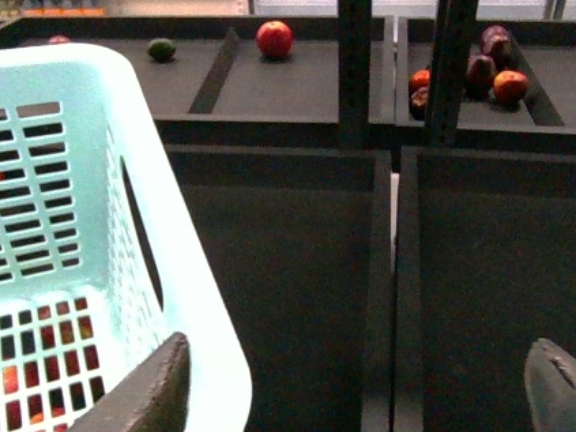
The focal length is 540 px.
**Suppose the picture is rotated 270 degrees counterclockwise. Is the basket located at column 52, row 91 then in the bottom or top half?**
top

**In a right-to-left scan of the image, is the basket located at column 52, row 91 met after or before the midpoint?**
after

